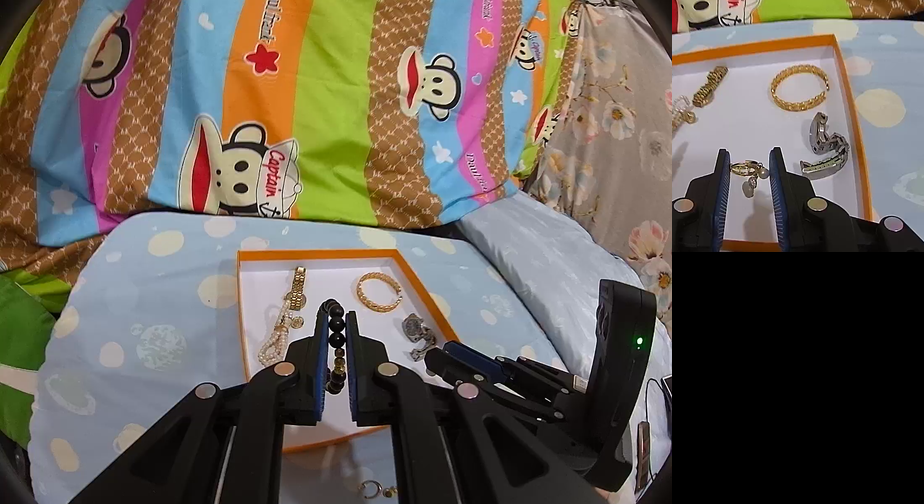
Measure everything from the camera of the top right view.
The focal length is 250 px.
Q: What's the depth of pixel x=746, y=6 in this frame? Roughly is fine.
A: roughly 39cm
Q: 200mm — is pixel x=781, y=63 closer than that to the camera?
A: no
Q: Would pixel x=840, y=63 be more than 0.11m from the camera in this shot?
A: yes
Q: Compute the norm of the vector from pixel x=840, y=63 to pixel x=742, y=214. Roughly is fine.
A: roughly 16cm
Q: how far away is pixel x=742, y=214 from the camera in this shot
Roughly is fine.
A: roughly 17cm
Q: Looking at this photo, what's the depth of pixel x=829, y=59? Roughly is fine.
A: roughly 27cm
